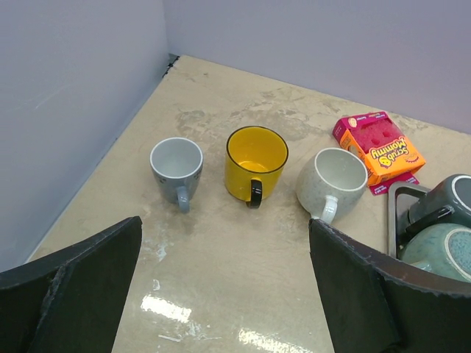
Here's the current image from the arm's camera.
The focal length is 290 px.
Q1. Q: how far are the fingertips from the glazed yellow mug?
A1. roughly 0.326 metres

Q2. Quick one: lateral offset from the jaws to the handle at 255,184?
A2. right: 0.030 metres

